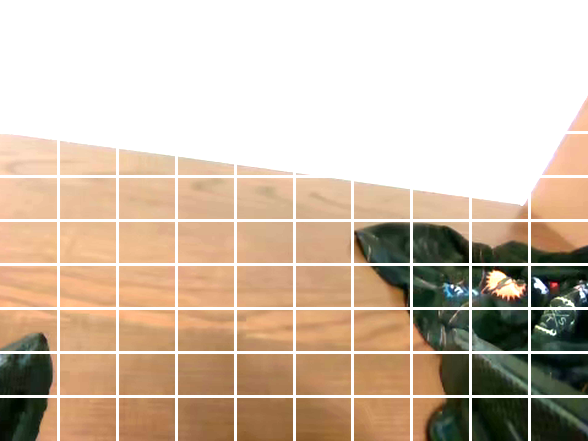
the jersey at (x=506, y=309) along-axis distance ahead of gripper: 9 in
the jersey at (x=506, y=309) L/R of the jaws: right
